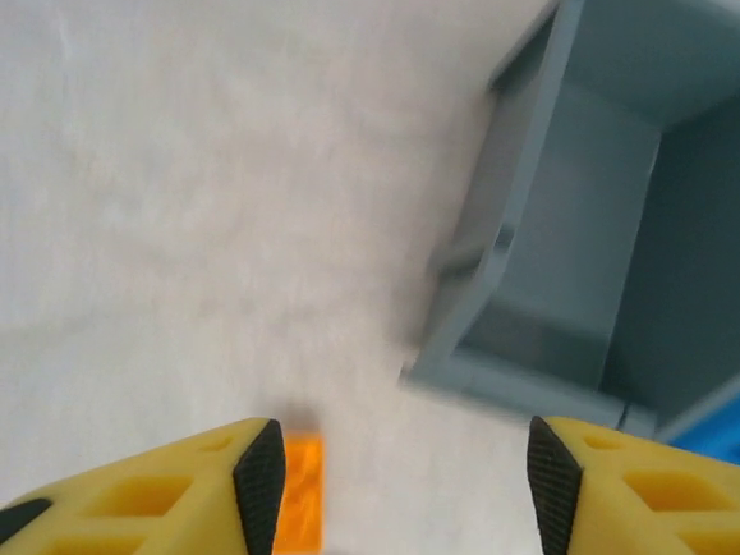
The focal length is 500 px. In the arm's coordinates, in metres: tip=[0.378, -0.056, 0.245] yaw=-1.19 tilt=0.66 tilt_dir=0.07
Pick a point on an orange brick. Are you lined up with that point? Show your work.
Orange brick: at (300, 487)
Where the gripper would land if lowered vertically: (319, 372)
Gap right in the picture ≈ -0.011 m
Gap up in the picture ≈ -0.061 m
Picture right, in the arm's axes = (cos(yaw), sin(yaw)) = (cos(-1.19), sin(-1.19)) = (0.372, -0.928)
Picture up, in the arm's axes = (-sin(yaw), cos(yaw)) = (0.928, 0.372)
Move = gap right · picture right + gap up · picture up = -0.011 · (0.372, -0.928) + (-0.061) · (0.928, 0.372) = (-0.061, -0.012) m
New position = tip + move = (0.378, -0.056) + (-0.061, -0.012) = (0.317, -0.068) m
Length of the move = √((-0.061)² + (-0.012)²) = 0.062 m
Lined up (within 0.02 m)? 0.062 ≥ 0.02, so no
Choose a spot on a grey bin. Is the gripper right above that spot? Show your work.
Grey bin: at (638, 239)
Where the gripper would land if lowered vertically: (319, 372)
Gap right in the picture ≈ 0.225 m
Gap up in the picture ≈ 0.090 m
Picture right, in the arm's axes = (cos(yaw), sin(yaw)) = (cos(-1.19), sin(-1.19)) = (0.372, -0.928)
Picture up, in the arm's axes = (-sin(yaw), cos(yaw)) = (0.928, 0.372)
Move = gap right · picture right + gap up · picture up = 0.225 · (0.372, -0.928) + 0.090 · (0.928, 0.372) = (0.167, -0.175) m
New position = tip + move = (0.378, -0.056) + (0.167, -0.175) = (0.545, -0.231) m
Length of the move = √(0.167² + (-0.175)²) = 0.242 m
Lined up (within 0.02 m)? 0.242 ≥ 0.02, so no
